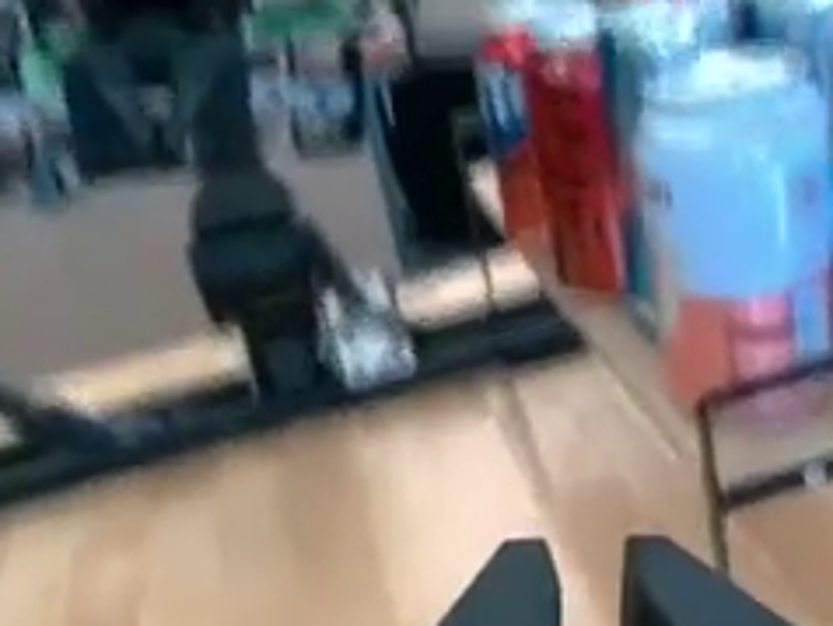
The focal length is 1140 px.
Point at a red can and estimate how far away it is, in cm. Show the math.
Location: (572, 138)
Edge pixels: (551, 7), (603, 293)
Apparent size = sqrt((603 - 551)^2 + (293 - 7)^2) = 291 px
True size ≈ 12.8 cm
Depth = focal length * true size / apparent size = 1140 * 12.8 / 291 = 50.1 cm
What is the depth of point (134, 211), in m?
1.954
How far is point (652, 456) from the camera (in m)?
0.678
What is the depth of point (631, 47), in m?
0.438
